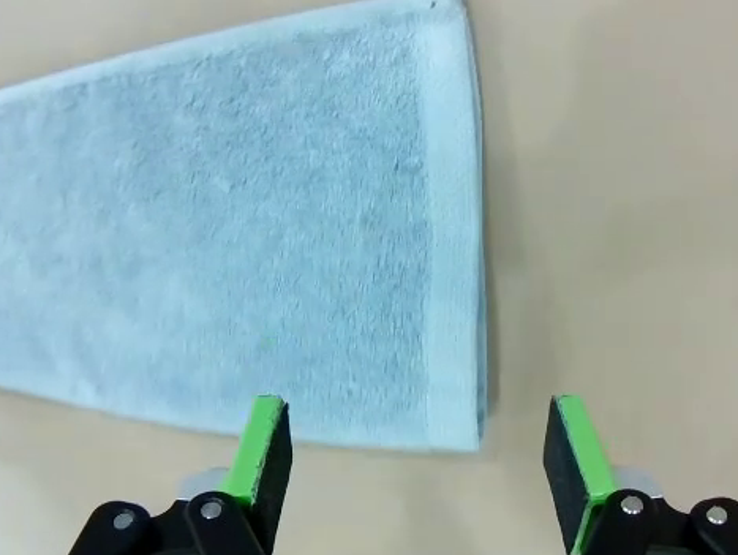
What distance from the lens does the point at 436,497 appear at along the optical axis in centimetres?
22.3

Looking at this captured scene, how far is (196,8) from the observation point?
217 mm

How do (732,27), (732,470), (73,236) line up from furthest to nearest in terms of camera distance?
(73,236), (732,470), (732,27)

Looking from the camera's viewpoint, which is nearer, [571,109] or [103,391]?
[571,109]

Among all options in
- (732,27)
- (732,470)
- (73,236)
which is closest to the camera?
(732,27)

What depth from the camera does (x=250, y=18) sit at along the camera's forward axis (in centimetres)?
21.1

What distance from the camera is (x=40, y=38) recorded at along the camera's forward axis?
248mm

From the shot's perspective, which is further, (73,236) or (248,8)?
(73,236)

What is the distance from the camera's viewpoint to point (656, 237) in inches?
7.07

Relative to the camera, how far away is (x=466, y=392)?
20.9 cm

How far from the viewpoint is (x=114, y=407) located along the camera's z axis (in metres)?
0.269

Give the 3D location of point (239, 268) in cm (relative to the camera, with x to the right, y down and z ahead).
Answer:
(-5.3, -0.4, 23.0)

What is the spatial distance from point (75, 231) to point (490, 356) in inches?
7.99

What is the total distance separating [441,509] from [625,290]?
11.6 centimetres

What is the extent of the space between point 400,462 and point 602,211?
0.126 metres

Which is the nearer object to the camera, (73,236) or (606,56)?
(606,56)

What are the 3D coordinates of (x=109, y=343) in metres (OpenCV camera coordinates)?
(-0.128, 0.033, 0.262)

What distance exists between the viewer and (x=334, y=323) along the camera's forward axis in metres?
0.221

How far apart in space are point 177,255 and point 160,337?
41 millimetres

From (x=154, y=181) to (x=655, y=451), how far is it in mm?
233

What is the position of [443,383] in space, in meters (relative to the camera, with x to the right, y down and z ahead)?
(0.028, 0.040, 0.212)

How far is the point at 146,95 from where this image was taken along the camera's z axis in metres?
0.231

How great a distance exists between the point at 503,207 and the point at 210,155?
118mm
